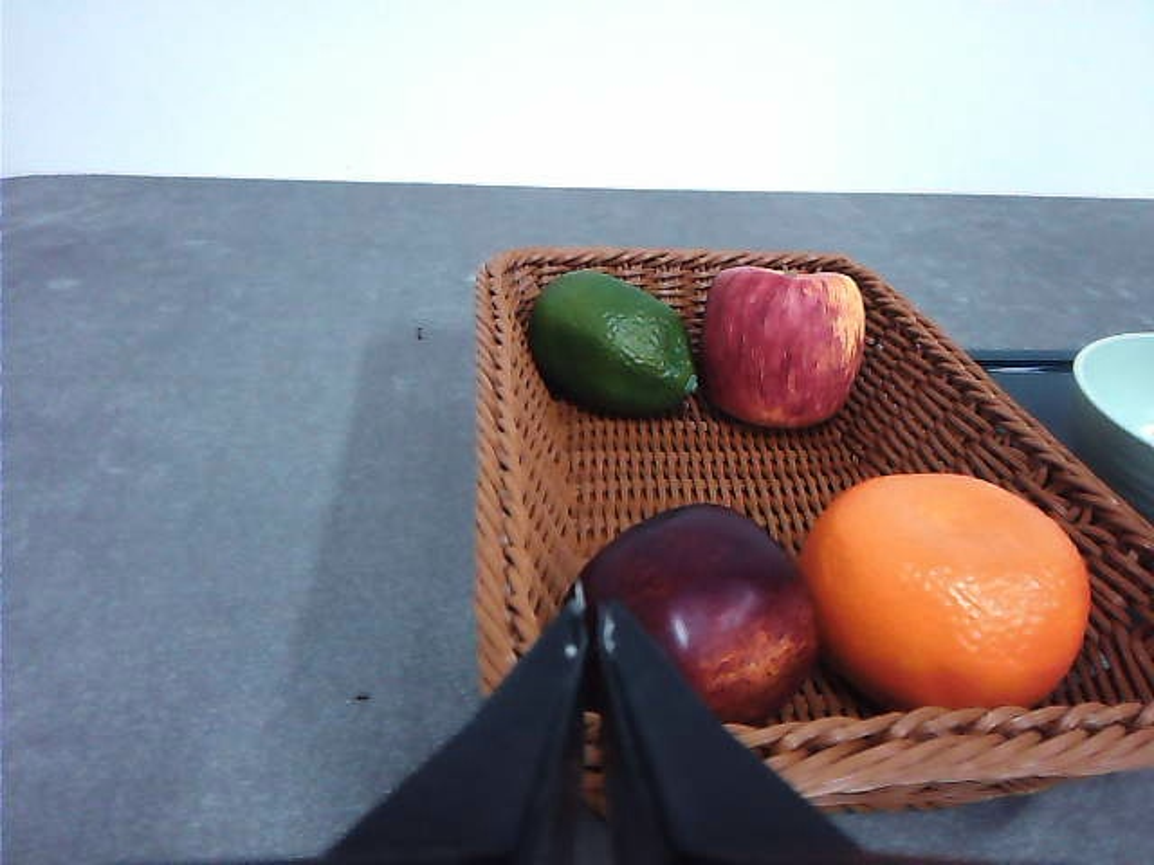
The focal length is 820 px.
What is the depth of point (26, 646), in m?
0.261
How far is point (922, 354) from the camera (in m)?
0.346
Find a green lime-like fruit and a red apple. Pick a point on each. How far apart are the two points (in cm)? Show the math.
Green lime-like fruit: at (612, 341), depth ≈ 34.8 cm
Red apple: at (779, 345), depth ≈ 33.5 cm
Gap across the image ≈ 6.8 cm
Depth gap = 34.8 - 33.5 = 1.3 cm
Straight-line distance = √(gap across the image² + depth gap²) = √(6.8² + 1.3²) = 6.9 cm
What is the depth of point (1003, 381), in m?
0.451
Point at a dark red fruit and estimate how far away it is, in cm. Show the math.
Location: (713, 604)
Edge pixels: (637, 527), (801, 681)
Size in the image = √((801 - 637)² + (681 - 527)²) = 225 px
Real size ≈ 5.7 cm
Distance = focal length · real size / size in the image = 820 · 5.7 / 225 = 20.8 cm
